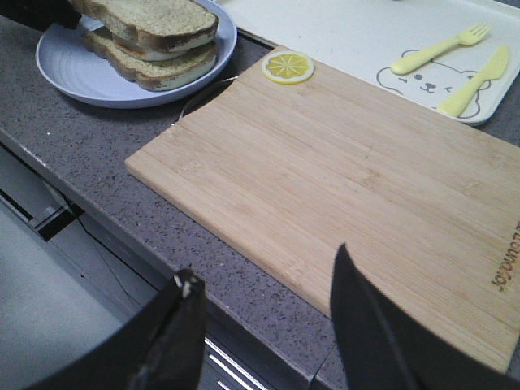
Query: For 'the gripper does not have the knife at (456, 103) on its ___ side' to be accurate in the camera view, which word goes in the blank, right or left?
(a) left
(b) right
Result: a
Query: If the bread at (172, 73) slides right in the image, does the sideways gap between it and the knife at (456, 103) get smaller?
(a) no
(b) yes
Result: b
